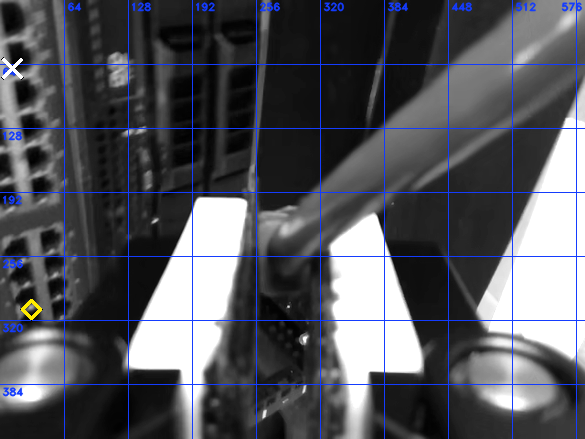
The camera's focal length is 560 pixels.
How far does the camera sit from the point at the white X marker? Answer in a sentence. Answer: From the lens, the point at the white X marker is about 207 millimetres away.
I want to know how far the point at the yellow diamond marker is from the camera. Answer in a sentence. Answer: Relative to the camera, the point at the yellow diamond marker sits at a depth of 268 millimetres.
